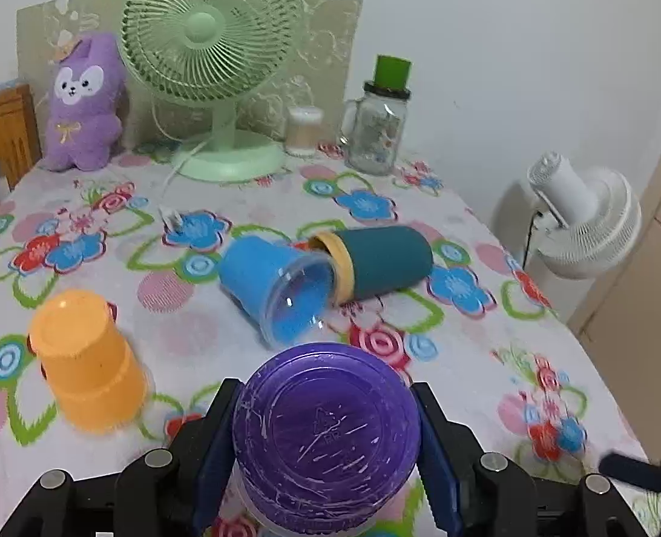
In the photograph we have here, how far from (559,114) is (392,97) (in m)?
0.52

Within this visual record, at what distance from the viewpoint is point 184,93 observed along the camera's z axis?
0.39 m

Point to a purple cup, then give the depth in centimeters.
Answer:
(325, 434), 9.1 centimeters

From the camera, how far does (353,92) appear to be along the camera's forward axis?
2.015 ft

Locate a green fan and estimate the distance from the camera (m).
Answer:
(212,44), 0.333 m

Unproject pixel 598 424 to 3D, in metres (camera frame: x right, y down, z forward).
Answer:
(0.249, 0.138, 0.255)

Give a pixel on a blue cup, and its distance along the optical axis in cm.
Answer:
(279, 289), 24.3 cm

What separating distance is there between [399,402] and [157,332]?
0.23 meters

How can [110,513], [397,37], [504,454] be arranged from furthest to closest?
[397,37], [504,454], [110,513]

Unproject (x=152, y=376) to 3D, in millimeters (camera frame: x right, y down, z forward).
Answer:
(-128, 77, 239)

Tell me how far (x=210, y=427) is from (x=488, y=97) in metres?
0.79

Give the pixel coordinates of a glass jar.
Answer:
[376, 129]

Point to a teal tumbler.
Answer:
(379, 262)

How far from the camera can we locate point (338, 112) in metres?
0.63

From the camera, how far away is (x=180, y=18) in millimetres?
306

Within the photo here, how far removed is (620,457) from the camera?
0.514 feet

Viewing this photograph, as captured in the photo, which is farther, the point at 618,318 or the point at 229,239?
the point at 618,318

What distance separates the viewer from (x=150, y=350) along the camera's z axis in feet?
0.84

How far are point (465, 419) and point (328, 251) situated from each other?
17.3 cm

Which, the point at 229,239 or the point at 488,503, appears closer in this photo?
the point at 488,503

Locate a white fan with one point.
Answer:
[585, 214]

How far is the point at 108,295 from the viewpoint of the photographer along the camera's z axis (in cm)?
29.0

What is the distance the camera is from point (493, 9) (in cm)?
53.9
